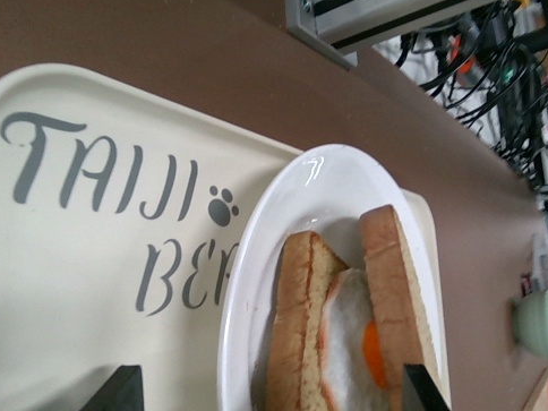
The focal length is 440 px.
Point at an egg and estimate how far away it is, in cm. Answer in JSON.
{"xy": [351, 364], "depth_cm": 21.1}
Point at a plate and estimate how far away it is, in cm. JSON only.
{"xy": [322, 194], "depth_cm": 24.3}
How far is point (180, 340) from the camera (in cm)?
18.0
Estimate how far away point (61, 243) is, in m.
0.146
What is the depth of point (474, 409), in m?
0.499
